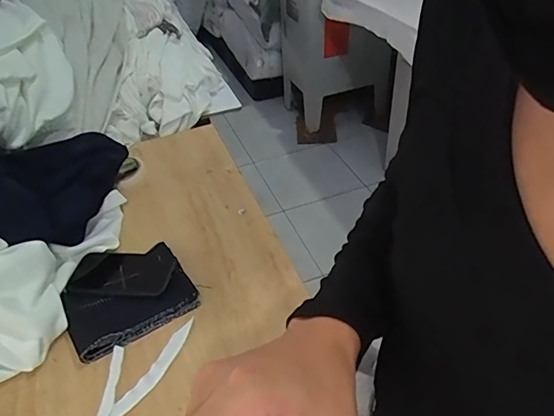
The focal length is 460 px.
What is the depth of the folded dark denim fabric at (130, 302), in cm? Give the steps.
Opposite edges: (67, 331), (185, 272)
Real size ≈ 18.9 cm
Size in pixels = √((185 − 67)² + (331 − 272)²) = 132 px
Distance from the camera = focal length × real size ÷ size in pixels = 460 × 18.9 ÷ 132 = 65.9 cm
